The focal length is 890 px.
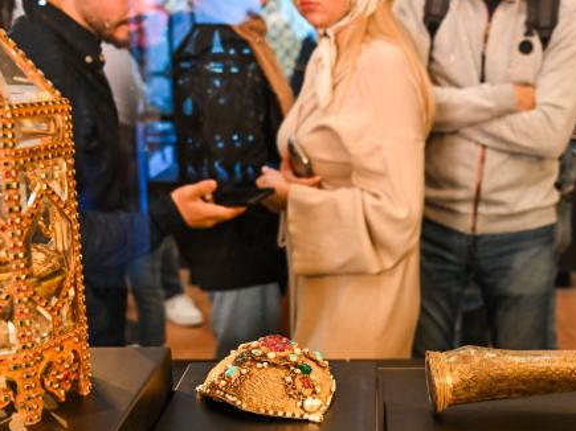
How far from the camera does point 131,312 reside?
8.14 feet

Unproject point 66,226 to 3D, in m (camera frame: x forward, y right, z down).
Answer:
(1.22, -0.28, 0.02)

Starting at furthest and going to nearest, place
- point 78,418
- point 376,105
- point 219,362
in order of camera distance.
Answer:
point 376,105, point 219,362, point 78,418

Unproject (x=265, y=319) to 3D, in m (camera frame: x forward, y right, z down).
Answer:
(2.44, -0.06, 0.28)

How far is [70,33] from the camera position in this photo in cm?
219

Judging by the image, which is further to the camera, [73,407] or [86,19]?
[86,19]

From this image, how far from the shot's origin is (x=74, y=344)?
3.91 ft

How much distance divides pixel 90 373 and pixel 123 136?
1.12m

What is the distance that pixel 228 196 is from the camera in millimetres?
2349

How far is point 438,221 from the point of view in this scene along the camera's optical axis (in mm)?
2379

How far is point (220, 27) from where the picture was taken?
2.28 m

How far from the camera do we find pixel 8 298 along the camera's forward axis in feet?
3.70

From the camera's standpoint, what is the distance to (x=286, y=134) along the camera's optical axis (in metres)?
2.24

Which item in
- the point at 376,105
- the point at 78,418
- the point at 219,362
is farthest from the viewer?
the point at 376,105

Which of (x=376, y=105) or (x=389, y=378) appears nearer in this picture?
(x=389, y=378)

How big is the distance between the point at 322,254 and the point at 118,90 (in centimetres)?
63

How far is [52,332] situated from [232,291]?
1280mm

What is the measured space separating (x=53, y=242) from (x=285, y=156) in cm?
108

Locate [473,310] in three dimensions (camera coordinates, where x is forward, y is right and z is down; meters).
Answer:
(2.56, 0.54, 0.28)

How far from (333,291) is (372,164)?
0.35 metres

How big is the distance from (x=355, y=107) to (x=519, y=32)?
1.70 ft

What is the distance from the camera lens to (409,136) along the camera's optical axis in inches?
83.7

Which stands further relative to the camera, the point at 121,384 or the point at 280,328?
the point at 280,328
